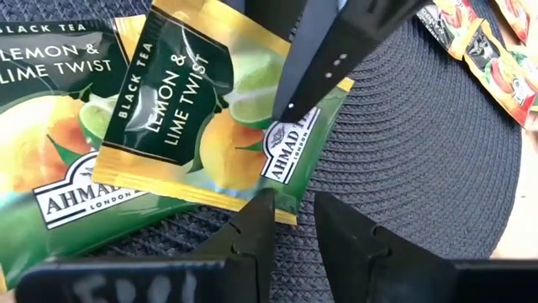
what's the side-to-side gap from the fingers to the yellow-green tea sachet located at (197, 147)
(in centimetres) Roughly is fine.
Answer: Left: 4 centimetres
